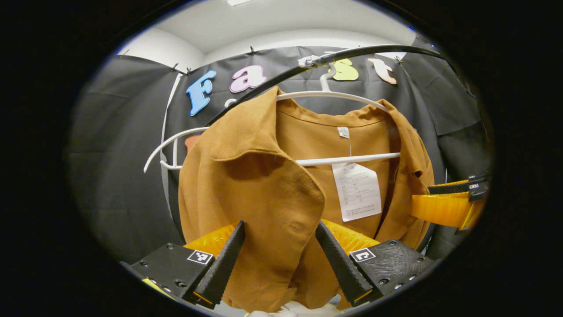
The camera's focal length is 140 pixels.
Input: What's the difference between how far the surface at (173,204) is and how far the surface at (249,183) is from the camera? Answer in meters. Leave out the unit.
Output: 0.490
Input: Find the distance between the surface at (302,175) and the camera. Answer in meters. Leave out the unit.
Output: 0.108
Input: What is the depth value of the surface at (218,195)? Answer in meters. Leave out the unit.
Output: 0.121
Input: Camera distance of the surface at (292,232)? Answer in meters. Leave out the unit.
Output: 0.111
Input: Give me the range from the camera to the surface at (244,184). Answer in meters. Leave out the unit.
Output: 0.125
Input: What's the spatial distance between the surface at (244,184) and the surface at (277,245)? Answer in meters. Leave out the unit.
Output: 0.078
